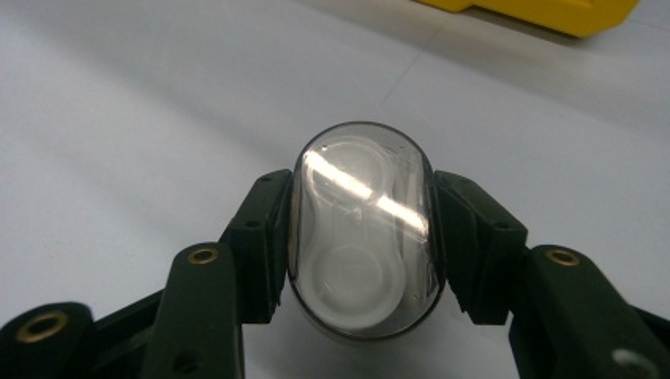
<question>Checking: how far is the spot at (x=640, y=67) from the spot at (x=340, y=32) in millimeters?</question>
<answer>Roughly 158 millimeters in a straight line.</answer>
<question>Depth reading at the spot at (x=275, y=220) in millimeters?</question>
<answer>77 millimeters from the camera.</answer>
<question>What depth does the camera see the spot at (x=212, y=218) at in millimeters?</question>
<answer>It's 132 millimeters away.</answer>
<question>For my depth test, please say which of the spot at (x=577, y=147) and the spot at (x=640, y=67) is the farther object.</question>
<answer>That's the spot at (x=640, y=67).</answer>
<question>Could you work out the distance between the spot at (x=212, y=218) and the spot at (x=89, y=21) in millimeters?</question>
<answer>That's roughly 160 millimeters.</answer>
